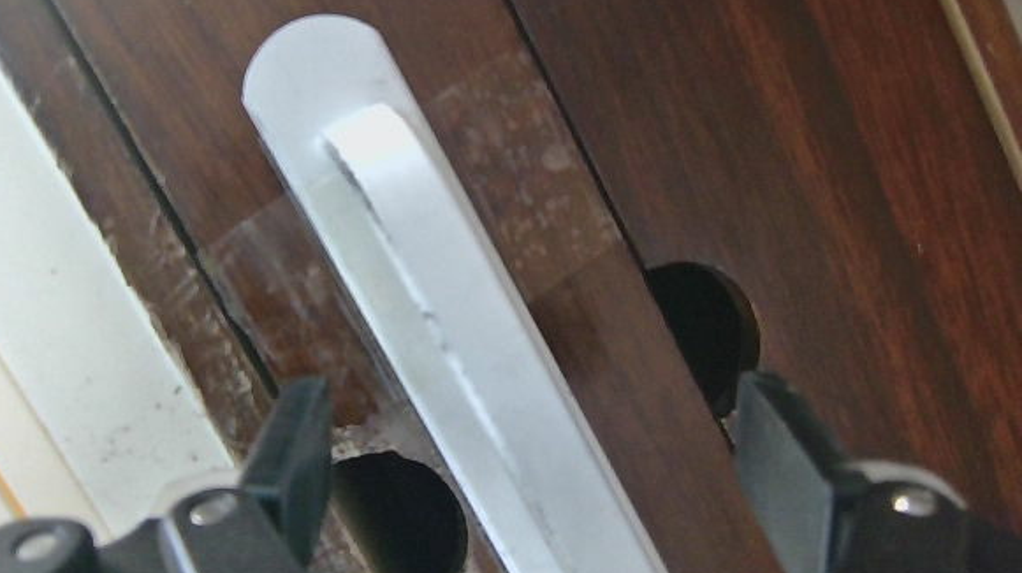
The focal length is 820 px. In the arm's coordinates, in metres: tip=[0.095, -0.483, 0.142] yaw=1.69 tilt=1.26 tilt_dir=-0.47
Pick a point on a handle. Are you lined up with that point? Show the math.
Handle: at (423, 294)
Where the gripper would land if it went straight down: (532, 384)
Gap right in the picture ≈ -0.016 m
Gap up in the picture ≈ 0.033 m
Picture right, in the arm's axes = (cos(yaw), sin(yaw)) = (cos(1.69), sin(1.69)) = (-0.119, 0.993)
Picture up, in the arm's axes = (-sin(yaw), cos(yaw)) = (-0.993, -0.119)
Move = gap right × picture right + gap up × picture up = -0.016 × (-0.119, 0.993) + 0.033 × (-0.993, -0.119) = (-0.031, -0.020) m
Goal = tip + move = (0.095, -0.483) + (-0.031, -0.020) = (0.064, -0.503) m
Distance to move = √((-0.031)² + (-0.020)²) = 0.037 m
Lined up (within 0.02 m)? 0.037 ≥ 0.02, so no
